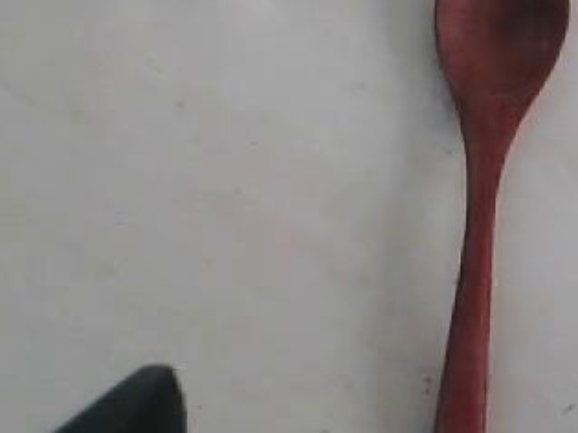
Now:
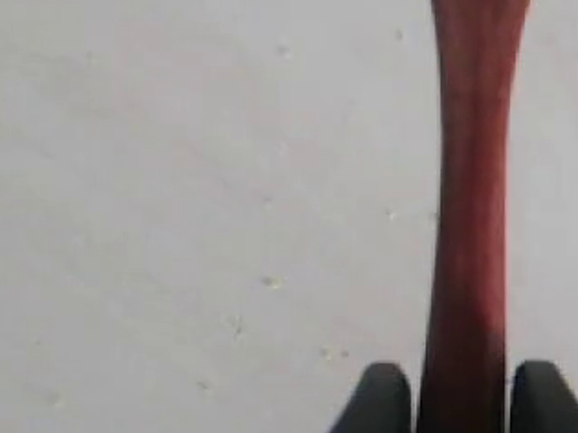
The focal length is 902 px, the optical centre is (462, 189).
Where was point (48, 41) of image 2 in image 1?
[209, 182]
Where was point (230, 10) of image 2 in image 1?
[331, 149]
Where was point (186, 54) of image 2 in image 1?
[302, 182]
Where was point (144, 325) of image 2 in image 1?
[279, 385]
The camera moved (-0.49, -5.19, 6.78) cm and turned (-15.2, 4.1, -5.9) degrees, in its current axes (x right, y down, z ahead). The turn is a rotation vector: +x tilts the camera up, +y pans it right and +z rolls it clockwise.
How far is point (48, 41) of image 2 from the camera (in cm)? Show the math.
Same point in image 1: (209, 182)
Lens distortion: small
With the camera's turn undone = (209, 182) rotated by (15.2, -4.1, 5.9) degrees = (140, -98)
Parallax in y = -98 - 41 = -139 px
Pixels from centre = -98 - 189 = -287 px
Depth = (focal length * move down - pixels from centre * move ahead) / parallax = (902 * (-5.19) - (-287) * 6.78) / (-139) = (-4681.38 - (-1945.86)) / (-139) = -2735.52 / (-139) = 19.7 cm
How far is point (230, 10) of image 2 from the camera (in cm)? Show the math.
Same point in image 1: (331, 149)
Lens distortion: small
With the camera's turn undone = (331, 149) rotated by (15.2, -4.1, 5.9) degrees = (274, -119)
Parallax in y = -119 - 10 = -129 px
Pixels from centre = -119 - 189 = -308 px
Depth = (focal length * move down - pixels from centre * move ahead) / parallax = (902 * (-5.19) - (-308) * 6.78) / (-129) = (-4681.38 - (-2088.24)) / (-129) = -2593.14 / (-129) = 20.1 cm
